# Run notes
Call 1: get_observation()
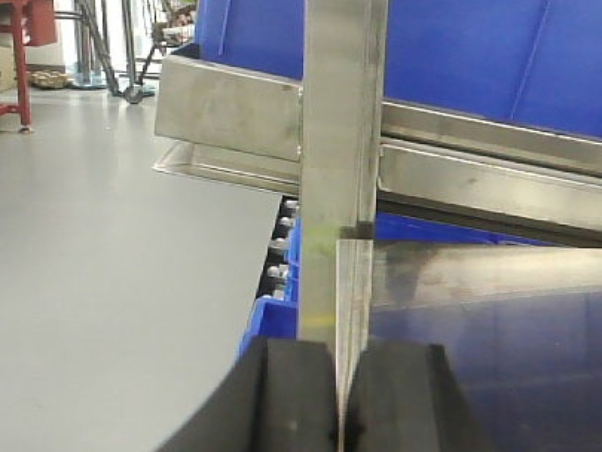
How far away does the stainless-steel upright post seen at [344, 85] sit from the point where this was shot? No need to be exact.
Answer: 0.55 m or so.
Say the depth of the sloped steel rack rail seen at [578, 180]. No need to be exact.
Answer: Looks like 0.60 m.
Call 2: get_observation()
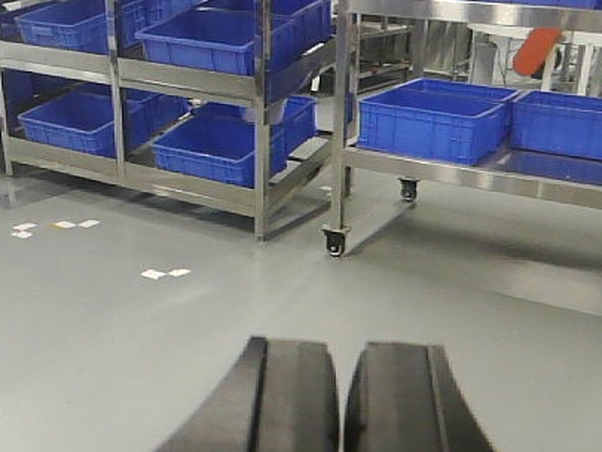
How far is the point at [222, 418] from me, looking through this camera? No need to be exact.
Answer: Roughly 0.09 m from the viewpoint.
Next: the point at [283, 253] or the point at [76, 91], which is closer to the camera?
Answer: It's the point at [283, 253].
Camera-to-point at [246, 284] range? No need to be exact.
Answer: Maybe 2.22 m.
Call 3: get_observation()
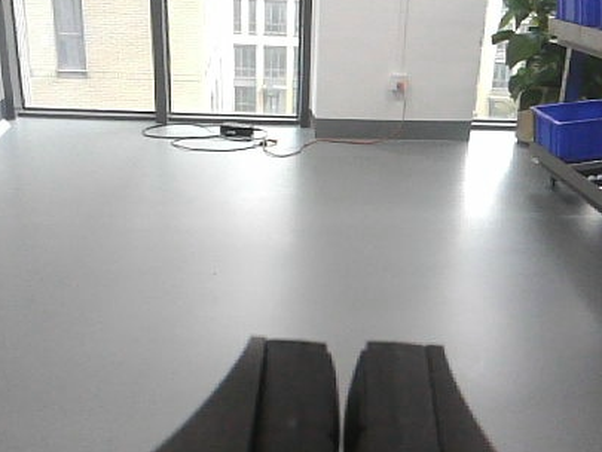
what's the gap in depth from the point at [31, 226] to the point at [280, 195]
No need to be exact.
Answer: By about 0.41 m.
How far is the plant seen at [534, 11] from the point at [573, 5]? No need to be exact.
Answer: Approximately 1.02 m.
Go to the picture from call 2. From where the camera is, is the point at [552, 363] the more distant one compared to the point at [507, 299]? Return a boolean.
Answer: False
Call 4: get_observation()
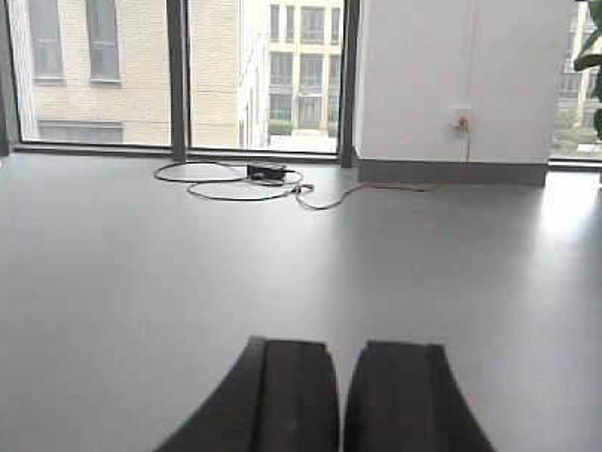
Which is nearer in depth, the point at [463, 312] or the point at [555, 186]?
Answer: The point at [463, 312] is closer.
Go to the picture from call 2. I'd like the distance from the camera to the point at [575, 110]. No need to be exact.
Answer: About 2.34 m from the camera.
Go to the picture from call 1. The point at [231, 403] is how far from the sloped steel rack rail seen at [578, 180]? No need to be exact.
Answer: Around 0.55 m.
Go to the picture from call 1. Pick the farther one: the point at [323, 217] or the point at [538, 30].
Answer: The point at [538, 30] is farther.
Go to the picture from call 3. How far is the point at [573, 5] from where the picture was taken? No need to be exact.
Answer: It's about 2.75 m away.
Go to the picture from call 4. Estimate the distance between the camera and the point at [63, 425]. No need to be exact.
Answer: About 1.58 m from the camera.
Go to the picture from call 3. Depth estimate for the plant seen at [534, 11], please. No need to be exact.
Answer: Maybe 3.72 m.
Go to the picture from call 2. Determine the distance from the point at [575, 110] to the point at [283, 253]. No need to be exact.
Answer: Straight line: 1.05 m.
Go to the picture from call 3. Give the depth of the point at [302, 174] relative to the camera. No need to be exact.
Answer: Roughly 3.25 m.
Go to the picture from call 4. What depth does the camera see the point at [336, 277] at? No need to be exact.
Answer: Roughly 2.33 m from the viewpoint.
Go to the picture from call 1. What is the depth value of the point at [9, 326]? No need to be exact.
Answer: 1.87 m, roughly.
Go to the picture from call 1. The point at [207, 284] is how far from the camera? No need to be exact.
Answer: I'd estimate 2.13 m.
